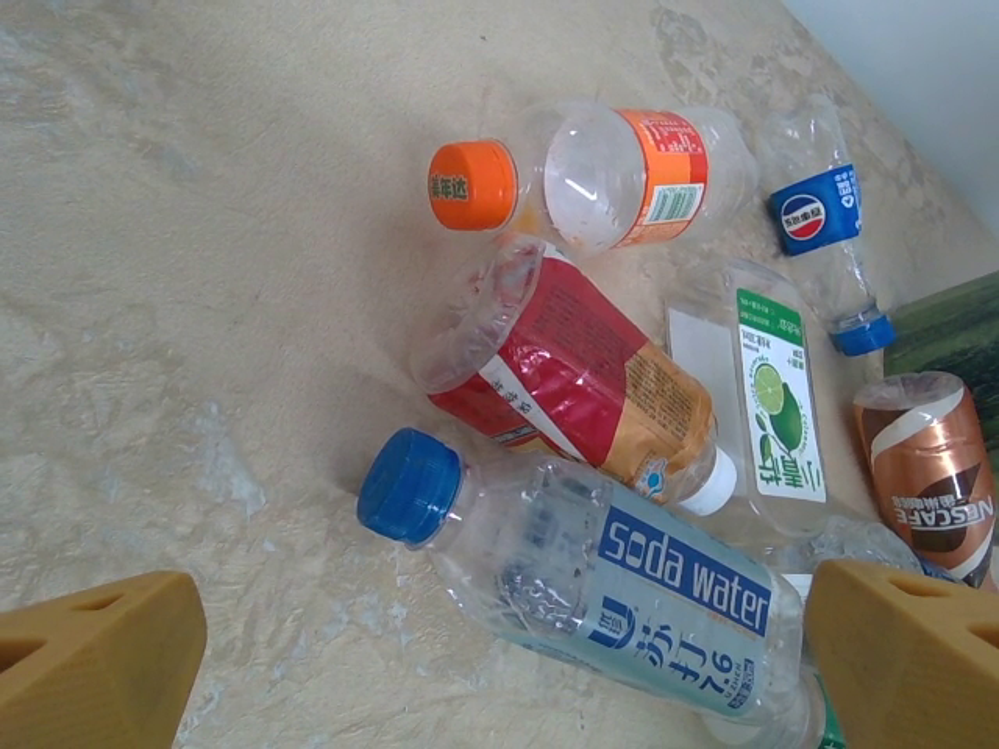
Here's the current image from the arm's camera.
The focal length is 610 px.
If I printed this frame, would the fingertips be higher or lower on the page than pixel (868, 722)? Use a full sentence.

The fingertips are higher in the frame.

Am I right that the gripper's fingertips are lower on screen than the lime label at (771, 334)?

Yes.

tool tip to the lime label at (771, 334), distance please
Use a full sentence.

The distance separating the lime label at (771, 334) from the fingertips is 9.1 inches.

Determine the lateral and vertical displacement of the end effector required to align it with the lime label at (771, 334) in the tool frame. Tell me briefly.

The gripper should go 5.0 inches right and 1.4 inches down.

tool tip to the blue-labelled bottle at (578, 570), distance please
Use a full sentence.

The distance separating the blue-labelled bottle at (578, 570) from the fingertips is 3.5 inches.

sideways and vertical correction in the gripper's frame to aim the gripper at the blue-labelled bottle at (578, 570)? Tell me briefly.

Move 0.9 inches right and 2.2 inches down.

